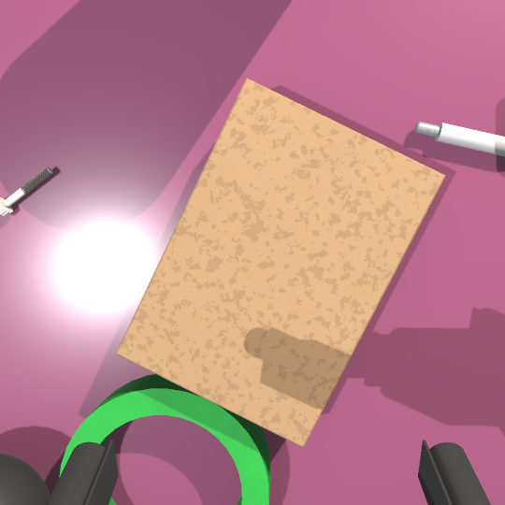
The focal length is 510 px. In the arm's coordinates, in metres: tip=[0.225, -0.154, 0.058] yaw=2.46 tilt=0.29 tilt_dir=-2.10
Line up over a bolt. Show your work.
Bolt: at (18, 194)
Where the gripper would land: (276, 360)
Error right in the picture ≈ -0.130 m
Error up in the picture ≈ 0.073 m
Picture right, in the arm's axes = (cos(yaw), sin(yaw)) = (cos(2.46), sin(2.46)) = (-0.777, 0.630)
Picture up, in the arm's axes = (-sin(yaw), cos(yaw)) = (-0.630, -0.777)
Move = error right × picture right + error up × picture up = -0.130 × (-0.777, 0.630) + 0.073 × (-0.630, -0.777) = (0.055, -0.139) m
Goal = tip + move = (0.225, -0.154) + (0.055, -0.139) = (0.280, -0.293) m
Length of the move = √(0.055² + (-0.139)²) = 0.149 m
Lined up before moving (within 0.02 m)? 0.149 ≥ 0.02, so no
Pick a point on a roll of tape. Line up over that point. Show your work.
Roll of tape: at (191, 408)
Where the gripper would land: (276, 360)
Error right in the picture ≈ -0.040 m
Error up in the picture ≈ -0.026 m
Picture right, in the arm's axes = (cos(yaw), sin(yaw)) = (cos(2.46), sin(2.46)) = (-0.777, 0.630)
Picture up, in the arm's axes = (-sin(yaw), cos(yaw)) = (-0.630, -0.777)
Move = error right × picture right + error up × picture up = -0.040 × (-0.777, 0.630) + (-0.026) × (-0.630, -0.777) = (0.047, -0.005) m
Goal = tip + move = (0.225, -0.154) + (0.047, -0.005) = (0.272, -0.159) m
Length of the move = √(0.047² + (-0.005)²) = 0.047 m
Lined up before moving (within 0.02 m)? 0.047 ≥ 0.02, so no
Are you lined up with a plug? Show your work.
Plug: at (473, 139)
Where the gripper would land: (276, 360)
Error right in the picture ≈ 0.090 m
Error up in the picture ≈ 0.099 m
Picture right, in the arm's axes = (cos(yaw), sin(yaw)) = (cos(2.46), sin(2.46)) = (-0.777, 0.630)
Picture up, in the arm's axes = (-sin(yaw), cos(yaw)) = (-0.630, -0.777)
Move = error right × picture right + error up × picture up = 0.090 × (-0.777, 0.630) + 0.099 × (-0.630, -0.777) = (-0.132, -0.020) m
Goal = tip + move = (0.225, -0.154) + (-0.132, -0.020) = (0.093, -0.174) m
Length of the move = √((-0.132)² + (-0.020)²) = 0.134 m
Lined up (within 0.02 m)? 0.134 ≥ 0.02, so no
